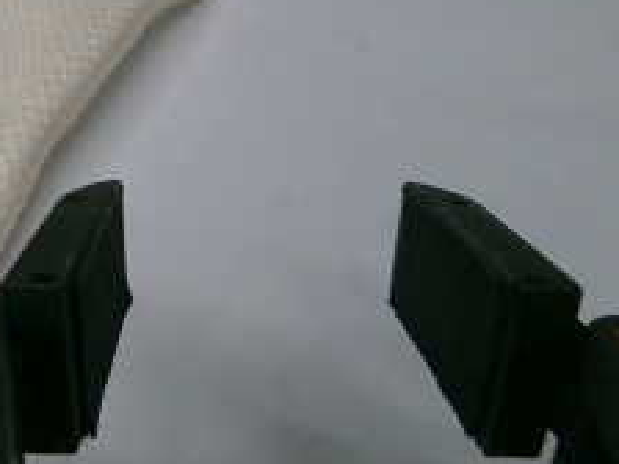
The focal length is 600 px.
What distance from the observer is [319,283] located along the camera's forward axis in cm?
15.8

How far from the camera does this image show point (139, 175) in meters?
0.180

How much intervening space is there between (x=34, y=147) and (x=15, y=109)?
1.9 centimetres

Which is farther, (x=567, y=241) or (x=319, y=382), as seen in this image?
(x=567, y=241)

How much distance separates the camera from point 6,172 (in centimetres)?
16.9

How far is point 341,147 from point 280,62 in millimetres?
53

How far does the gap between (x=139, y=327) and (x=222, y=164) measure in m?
0.063

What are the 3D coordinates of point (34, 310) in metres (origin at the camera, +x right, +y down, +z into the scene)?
(-0.032, 0.009, 0.066)

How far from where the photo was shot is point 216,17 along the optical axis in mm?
246

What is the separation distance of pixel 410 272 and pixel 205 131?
0.384 feet

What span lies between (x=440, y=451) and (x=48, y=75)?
15.6 centimetres

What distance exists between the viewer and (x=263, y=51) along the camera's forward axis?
0.230 m

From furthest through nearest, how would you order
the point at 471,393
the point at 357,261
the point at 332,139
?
the point at 332,139 > the point at 357,261 > the point at 471,393

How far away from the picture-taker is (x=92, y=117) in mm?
198

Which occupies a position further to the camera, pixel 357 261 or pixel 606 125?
pixel 606 125

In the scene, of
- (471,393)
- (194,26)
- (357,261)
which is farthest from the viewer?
(194,26)

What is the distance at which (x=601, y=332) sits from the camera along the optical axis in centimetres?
7.4

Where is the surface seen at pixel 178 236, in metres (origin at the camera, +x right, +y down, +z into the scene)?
(-0.037, 0.001, 0.165)

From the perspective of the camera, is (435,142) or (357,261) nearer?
(357,261)

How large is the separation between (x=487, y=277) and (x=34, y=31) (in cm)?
18.8

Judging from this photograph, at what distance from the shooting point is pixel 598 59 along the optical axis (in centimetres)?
23.2

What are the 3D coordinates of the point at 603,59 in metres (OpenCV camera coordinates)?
(0.104, -0.062, 0.232)

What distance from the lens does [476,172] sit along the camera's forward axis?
18.9 cm
